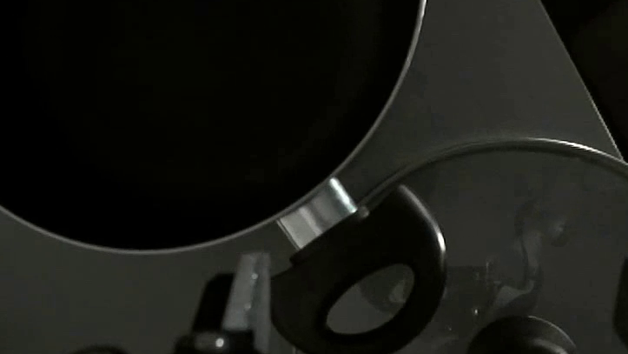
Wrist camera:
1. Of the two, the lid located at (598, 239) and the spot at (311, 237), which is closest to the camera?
the spot at (311, 237)
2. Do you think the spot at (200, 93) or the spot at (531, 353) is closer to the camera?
the spot at (531, 353)
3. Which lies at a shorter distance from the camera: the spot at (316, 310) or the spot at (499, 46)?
the spot at (316, 310)
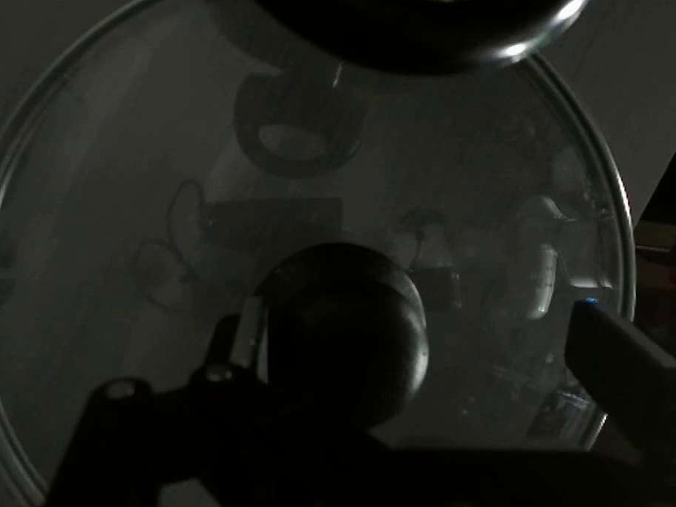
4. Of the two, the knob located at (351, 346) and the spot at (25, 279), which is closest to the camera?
the knob located at (351, 346)
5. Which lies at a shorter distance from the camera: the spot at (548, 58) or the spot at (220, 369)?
the spot at (220, 369)
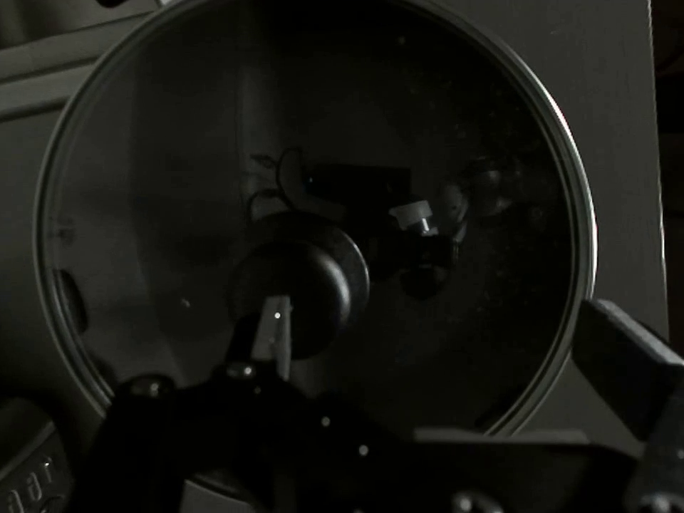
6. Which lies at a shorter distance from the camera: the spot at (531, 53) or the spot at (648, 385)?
the spot at (648, 385)
